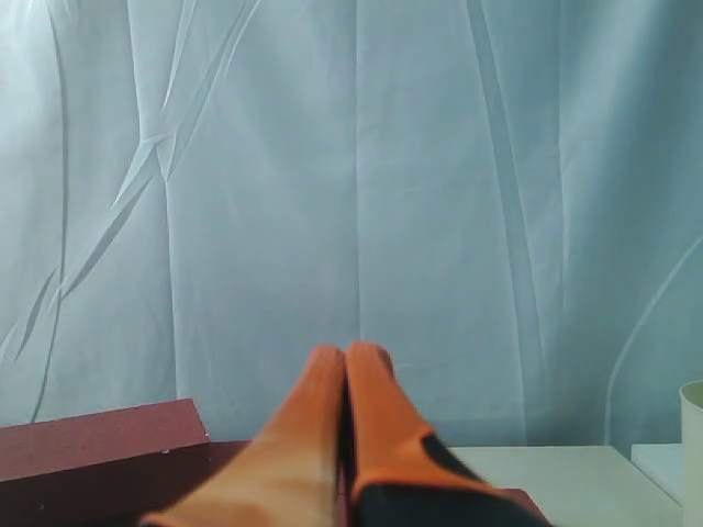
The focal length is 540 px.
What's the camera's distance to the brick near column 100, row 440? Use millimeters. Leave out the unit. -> 509
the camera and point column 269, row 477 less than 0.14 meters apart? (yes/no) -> Yes.
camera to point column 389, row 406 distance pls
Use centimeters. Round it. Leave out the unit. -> 9
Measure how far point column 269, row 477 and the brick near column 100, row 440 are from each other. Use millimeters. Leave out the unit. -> 517
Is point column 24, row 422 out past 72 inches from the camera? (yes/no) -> No.
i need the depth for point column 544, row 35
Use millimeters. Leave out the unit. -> 690
